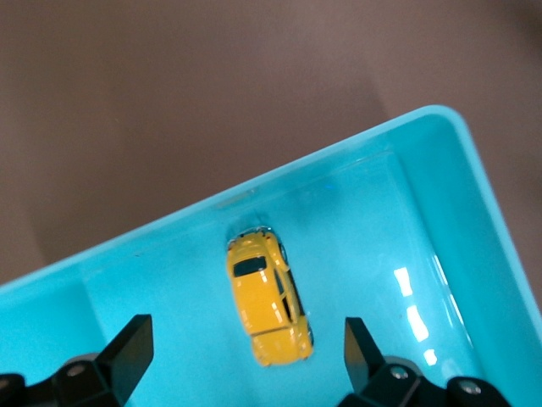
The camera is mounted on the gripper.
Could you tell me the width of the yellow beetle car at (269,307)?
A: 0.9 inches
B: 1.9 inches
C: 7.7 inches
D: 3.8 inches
B
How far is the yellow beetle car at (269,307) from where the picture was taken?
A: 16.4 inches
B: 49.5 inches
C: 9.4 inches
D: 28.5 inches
C
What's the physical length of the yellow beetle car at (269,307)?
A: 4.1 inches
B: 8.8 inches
A
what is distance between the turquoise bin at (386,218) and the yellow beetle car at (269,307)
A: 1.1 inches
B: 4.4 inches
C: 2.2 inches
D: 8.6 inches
B
